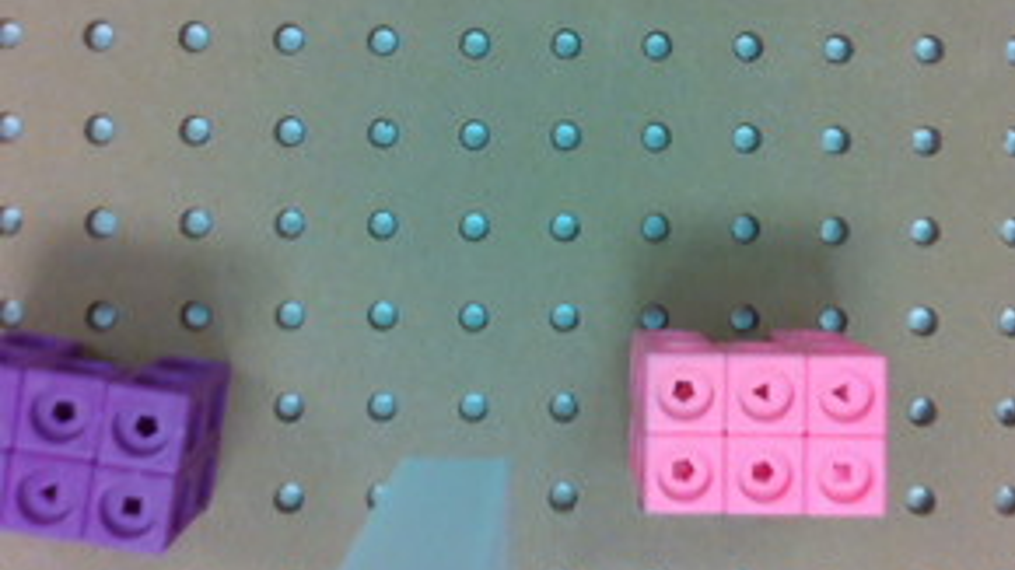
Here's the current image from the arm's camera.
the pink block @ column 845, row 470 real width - 1.8 cm.
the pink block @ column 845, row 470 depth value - 25.3 cm.
